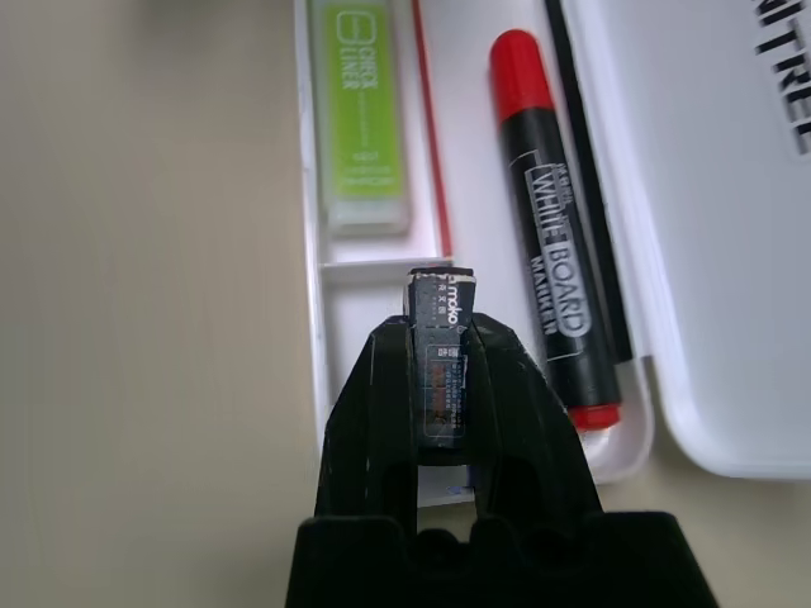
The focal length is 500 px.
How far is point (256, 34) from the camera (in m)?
0.160
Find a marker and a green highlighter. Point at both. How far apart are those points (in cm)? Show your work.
Marker: at (578, 366), depth ≈ 13.1 cm
Green highlighter: at (361, 170), depth ≈ 14.0 cm
Gap in the image plane ≈ 7.9 cm
Depth gap = 14.0 - 13.1 = 0.9 cm
Straight-line distance = √(gap in the image plane² + depth gap²) = √(7.9² + 0.9²) = 8.0 cm
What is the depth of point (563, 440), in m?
0.080
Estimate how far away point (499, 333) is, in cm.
10.4
